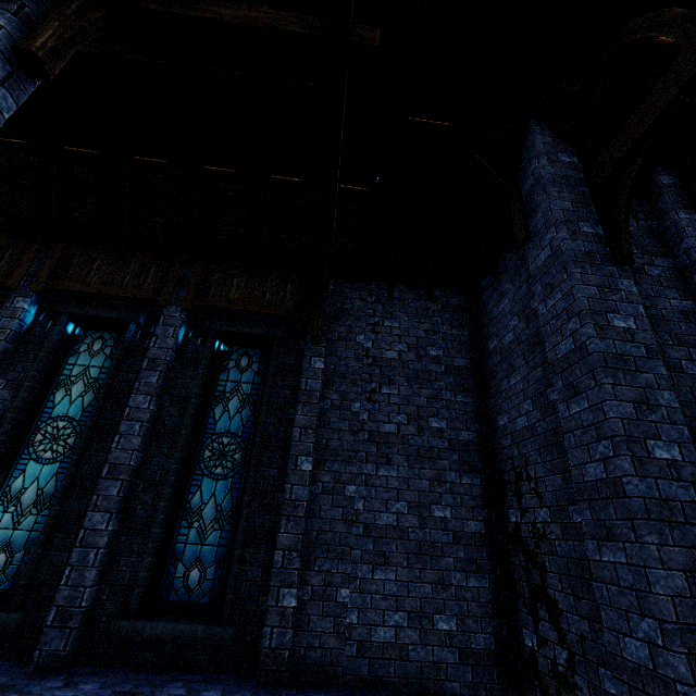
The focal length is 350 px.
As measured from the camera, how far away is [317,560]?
554 cm

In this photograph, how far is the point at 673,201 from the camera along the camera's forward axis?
522cm

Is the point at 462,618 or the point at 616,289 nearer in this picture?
the point at 616,289

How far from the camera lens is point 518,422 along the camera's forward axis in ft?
18.8

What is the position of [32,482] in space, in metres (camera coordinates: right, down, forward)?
(-5.46, 2.32, 6.02)

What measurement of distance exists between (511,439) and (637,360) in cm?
249

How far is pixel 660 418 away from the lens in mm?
3580

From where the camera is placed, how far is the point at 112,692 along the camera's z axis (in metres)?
4.25

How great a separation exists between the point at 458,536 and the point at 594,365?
12.2 ft

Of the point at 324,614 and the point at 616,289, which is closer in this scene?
the point at 616,289

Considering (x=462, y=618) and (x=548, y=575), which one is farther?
(x=462, y=618)

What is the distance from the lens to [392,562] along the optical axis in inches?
222

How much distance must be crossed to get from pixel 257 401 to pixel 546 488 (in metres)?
5.17

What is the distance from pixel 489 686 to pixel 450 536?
195 cm

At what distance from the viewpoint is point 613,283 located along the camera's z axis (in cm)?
435

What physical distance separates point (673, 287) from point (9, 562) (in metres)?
10.8

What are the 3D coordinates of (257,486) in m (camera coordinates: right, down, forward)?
(-1.60, 2.44, 6.12)

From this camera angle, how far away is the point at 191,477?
6293 mm

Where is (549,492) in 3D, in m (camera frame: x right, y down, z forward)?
(2.77, 1.98, 4.78)

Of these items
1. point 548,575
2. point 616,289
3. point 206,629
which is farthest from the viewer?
point 206,629

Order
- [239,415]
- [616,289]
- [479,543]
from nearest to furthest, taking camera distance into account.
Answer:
[616,289]
[479,543]
[239,415]

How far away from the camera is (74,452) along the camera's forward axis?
5961 millimetres

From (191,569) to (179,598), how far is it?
1.34ft
